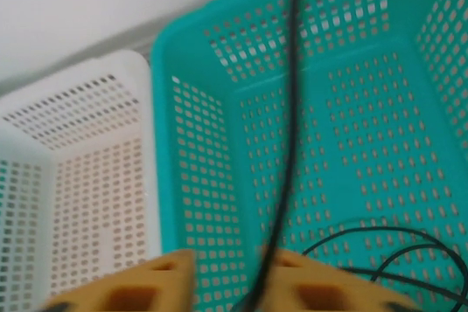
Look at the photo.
Taking the white basket located at column 52, row 211 as reference, the teal basket located at column 402, row 145 appears on the right side in the photo.
Vertical direction in the photo, the teal basket located at column 402, row 145 to the white basket located at column 52, row 211: down.
